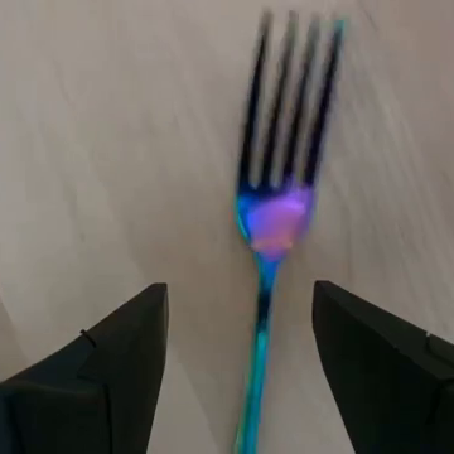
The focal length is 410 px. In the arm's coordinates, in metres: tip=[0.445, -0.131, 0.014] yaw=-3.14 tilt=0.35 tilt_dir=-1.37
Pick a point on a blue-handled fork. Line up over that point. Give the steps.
Blue-handled fork: at (264, 227)
Where the gripper would land: (239, 287)
Gap right in the picture ≈ 0.007 m
Gap up in the picture ≈ 0.018 m
Picture right, in the arm's axes = (cos(yaw), sin(yaw)) = (cos(-3.14), sin(-3.14)) = (-1.000, -0.002)
Picture up, in the arm's axes = (-sin(yaw), cos(yaw)) = (0.002, -1.000)
Move = gap right × picture right + gap up × picture up = 0.007 × (-1.000, -0.002) + 0.018 × (0.002, -1.000) = (-0.007, -0.018) m
Target = tip + move = (0.445, -0.131) + (-0.007, -0.018) = (0.438, -0.149) m
Length of the move = √((-0.007)² + (-0.018)²) = 0.019 m
Lined up before the move (within 0.02 m)? 0.019 < 0.02, so yes
